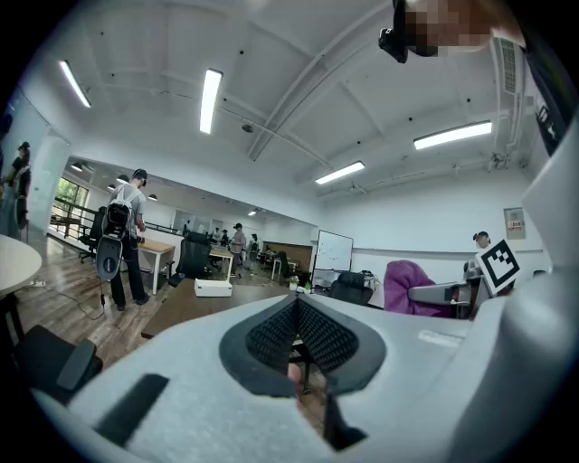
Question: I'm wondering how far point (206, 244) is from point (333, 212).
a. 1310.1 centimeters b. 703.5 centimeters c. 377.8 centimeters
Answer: c. 377.8 centimeters

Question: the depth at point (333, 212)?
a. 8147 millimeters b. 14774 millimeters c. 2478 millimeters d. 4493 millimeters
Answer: d. 4493 millimeters

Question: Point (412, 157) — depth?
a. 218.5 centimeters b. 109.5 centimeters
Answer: a. 218.5 centimeters

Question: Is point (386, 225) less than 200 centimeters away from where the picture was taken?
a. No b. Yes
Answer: a. No

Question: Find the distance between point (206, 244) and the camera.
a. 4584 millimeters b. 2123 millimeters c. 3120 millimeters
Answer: b. 2123 millimeters

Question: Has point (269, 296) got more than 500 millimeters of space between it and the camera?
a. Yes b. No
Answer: a. Yes

